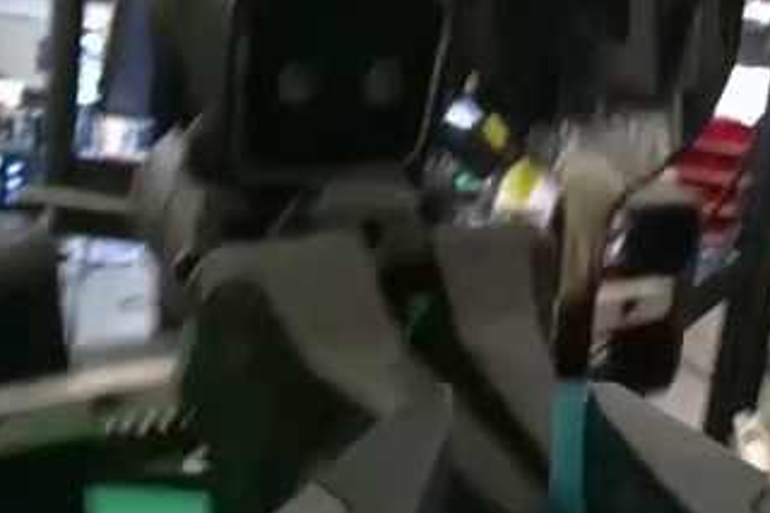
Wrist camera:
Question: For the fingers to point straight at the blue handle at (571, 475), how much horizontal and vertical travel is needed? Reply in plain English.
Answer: Before approaching the blue handle at (571, 475), the arm must first move 6 mm right and 9 mm down.

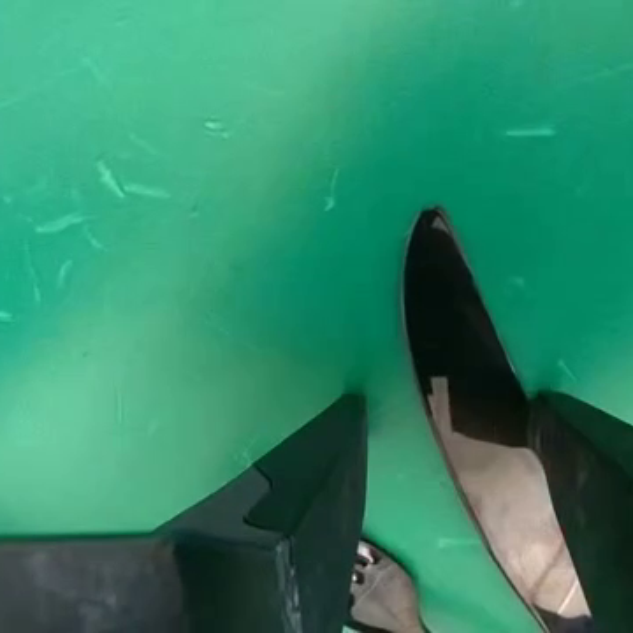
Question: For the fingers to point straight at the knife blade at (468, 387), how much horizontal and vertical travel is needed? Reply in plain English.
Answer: Before approaching the knife blade at (468, 387), the arm must first move 2 mm right and 9 mm up.

